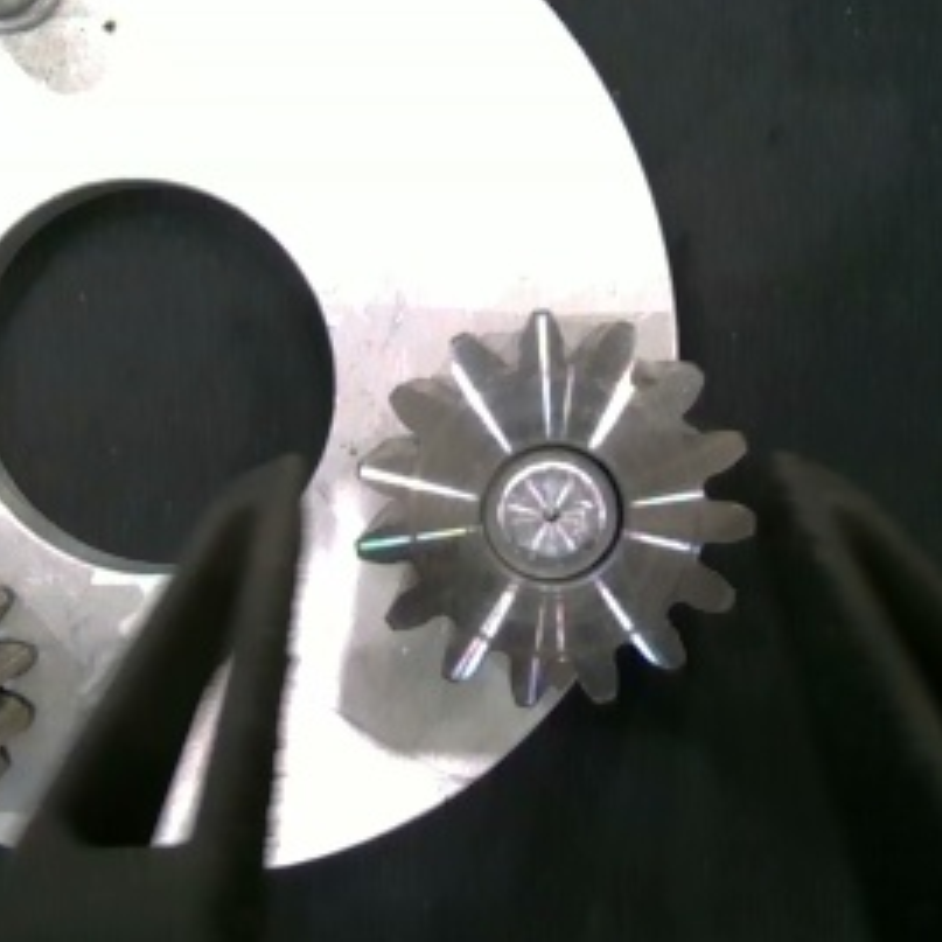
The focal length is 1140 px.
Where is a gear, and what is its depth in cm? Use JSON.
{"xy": [551, 520], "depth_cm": 11.8}
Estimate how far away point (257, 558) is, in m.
0.11
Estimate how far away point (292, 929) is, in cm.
16.9
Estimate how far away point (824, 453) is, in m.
0.15
